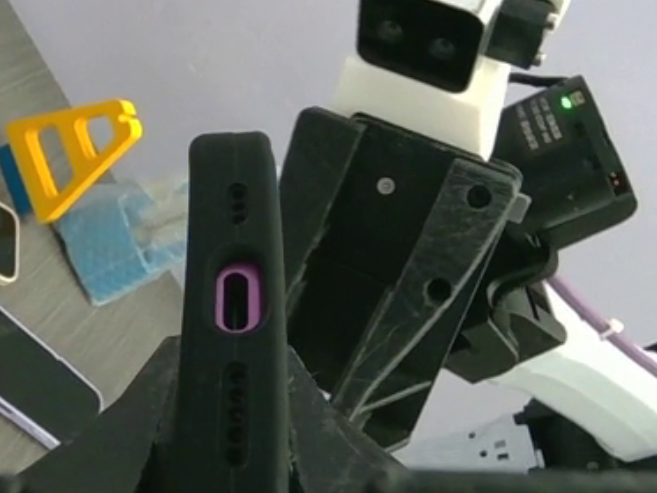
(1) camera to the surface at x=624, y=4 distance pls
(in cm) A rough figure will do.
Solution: 75 cm
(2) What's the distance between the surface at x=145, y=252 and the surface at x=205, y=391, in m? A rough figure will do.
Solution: 0.64 m
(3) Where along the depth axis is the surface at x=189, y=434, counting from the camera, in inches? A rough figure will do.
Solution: 3 in
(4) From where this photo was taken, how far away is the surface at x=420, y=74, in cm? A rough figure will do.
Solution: 26 cm
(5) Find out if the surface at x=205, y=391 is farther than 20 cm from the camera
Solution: No
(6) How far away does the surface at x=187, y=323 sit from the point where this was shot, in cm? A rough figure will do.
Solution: 9 cm
